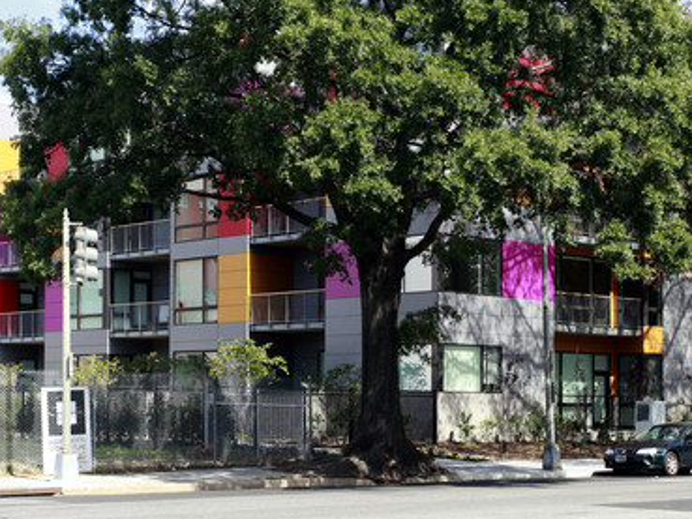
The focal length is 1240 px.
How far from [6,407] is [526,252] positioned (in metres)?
21.0

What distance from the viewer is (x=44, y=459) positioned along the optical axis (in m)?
26.7

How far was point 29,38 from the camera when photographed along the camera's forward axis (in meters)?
28.0

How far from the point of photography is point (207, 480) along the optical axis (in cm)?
2657

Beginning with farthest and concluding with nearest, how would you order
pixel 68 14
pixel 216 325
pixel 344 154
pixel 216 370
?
pixel 216 325 > pixel 216 370 > pixel 68 14 > pixel 344 154

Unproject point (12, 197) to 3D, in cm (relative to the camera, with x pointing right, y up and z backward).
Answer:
(-777, 144, -2869)

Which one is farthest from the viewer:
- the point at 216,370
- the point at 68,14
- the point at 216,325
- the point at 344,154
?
the point at 216,325

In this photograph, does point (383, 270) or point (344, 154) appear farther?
point (383, 270)

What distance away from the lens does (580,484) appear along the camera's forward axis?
2867 centimetres

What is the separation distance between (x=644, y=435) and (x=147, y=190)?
15028 millimetres

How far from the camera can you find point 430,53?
25708 millimetres

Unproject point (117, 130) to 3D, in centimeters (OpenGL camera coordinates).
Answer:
(-492, 278, -2653)

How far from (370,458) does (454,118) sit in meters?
8.57

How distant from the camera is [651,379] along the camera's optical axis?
162 feet

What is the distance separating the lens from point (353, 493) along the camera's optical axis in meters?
24.2

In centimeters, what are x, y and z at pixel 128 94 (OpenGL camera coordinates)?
(-453, 343, -2566)

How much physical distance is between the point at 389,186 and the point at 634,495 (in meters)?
7.44

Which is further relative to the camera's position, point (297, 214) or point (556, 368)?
point (556, 368)

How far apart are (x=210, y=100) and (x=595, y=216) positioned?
8504 mm

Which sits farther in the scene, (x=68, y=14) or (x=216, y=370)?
(x=216, y=370)

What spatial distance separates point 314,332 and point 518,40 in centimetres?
2201

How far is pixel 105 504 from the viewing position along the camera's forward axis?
68.6 feet

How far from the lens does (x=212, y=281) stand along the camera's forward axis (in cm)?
4639
